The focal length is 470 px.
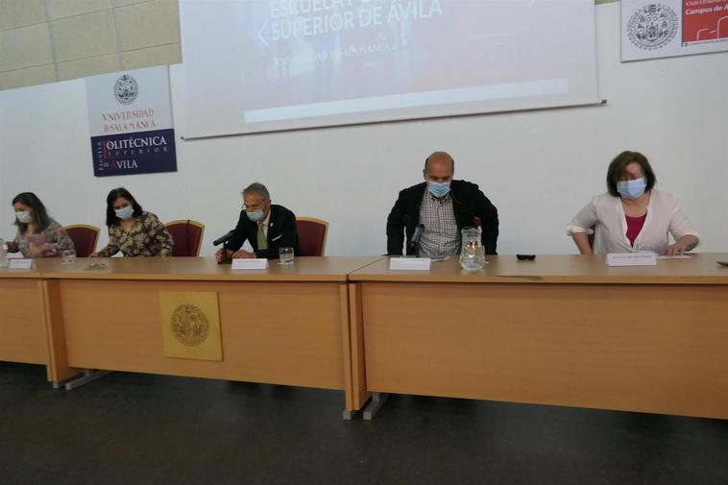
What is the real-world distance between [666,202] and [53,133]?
494 cm

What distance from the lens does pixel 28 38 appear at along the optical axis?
437 cm

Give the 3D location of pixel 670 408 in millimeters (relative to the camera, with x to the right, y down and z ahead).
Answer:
(946, 512, 1440)

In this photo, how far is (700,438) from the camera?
1525 millimetres

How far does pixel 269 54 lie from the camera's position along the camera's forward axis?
357 centimetres

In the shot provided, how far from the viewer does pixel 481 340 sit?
1601mm

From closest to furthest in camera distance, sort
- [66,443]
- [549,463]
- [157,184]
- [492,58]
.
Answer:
[549,463] → [66,443] → [492,58] → [157,184]

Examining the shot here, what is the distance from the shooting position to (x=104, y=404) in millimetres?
2010

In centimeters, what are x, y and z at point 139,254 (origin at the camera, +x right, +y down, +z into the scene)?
(-136, 7, 284)

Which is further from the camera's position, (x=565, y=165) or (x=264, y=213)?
(x=565, y=165)

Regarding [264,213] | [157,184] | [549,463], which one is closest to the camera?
[549,463]

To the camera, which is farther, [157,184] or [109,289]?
[157,184]

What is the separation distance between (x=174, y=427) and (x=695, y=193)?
10.5 ft

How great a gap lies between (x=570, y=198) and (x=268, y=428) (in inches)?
96.8

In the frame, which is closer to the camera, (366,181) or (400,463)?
(400,463)

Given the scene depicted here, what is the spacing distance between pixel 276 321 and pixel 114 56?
11.7ft

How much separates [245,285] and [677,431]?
162cm

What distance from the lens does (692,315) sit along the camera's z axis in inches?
55.1

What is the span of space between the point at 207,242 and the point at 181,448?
2.69 m

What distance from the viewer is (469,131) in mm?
3252

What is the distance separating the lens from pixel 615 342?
147 centimetres

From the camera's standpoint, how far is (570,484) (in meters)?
1.31

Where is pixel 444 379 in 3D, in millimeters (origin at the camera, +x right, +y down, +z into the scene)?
(284, 486, 1652)
